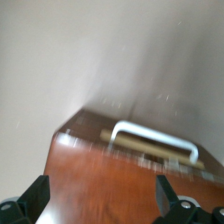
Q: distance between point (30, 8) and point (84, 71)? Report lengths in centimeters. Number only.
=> 19
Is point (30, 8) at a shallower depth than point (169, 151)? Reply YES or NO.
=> NO
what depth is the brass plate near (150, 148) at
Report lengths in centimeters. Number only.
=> 33
